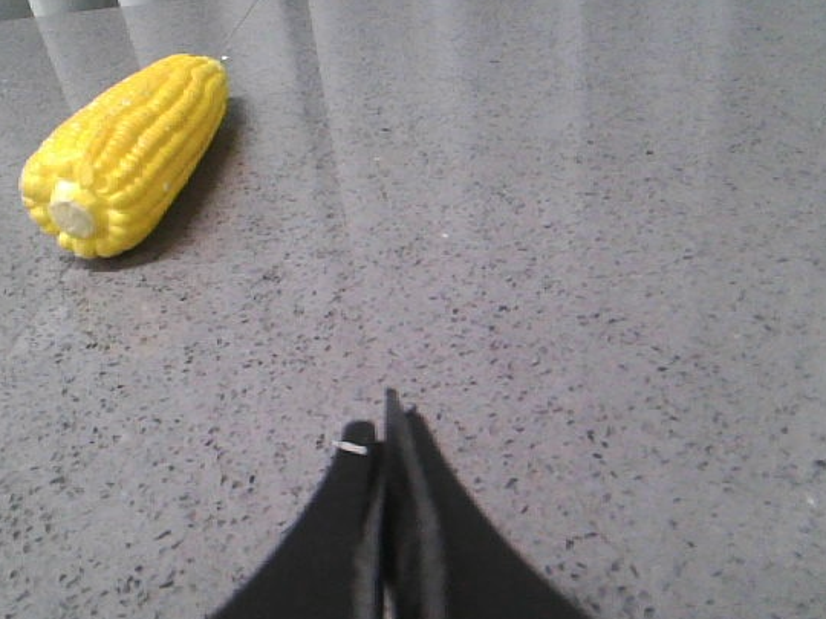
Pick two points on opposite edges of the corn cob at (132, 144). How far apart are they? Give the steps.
Real size: about 5.1 cm
Endpoints: (90, 102), (179, 191)
Apparent size = sqrt((179 - 90)^2 + (191 - 102)^2) = 126 px
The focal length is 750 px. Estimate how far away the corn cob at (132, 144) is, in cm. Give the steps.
Distance from the camera = focal length * real size / apparent size = 750 * 5.1 / 126 = 30.4 cm
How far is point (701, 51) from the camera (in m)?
0.415
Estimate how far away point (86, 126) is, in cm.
28.9
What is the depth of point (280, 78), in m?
0.471
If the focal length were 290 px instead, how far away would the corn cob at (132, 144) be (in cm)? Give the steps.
Distance from the camera = focal length * real size / apparent size = 290 * 5.1 / 126 = 11.7 cm
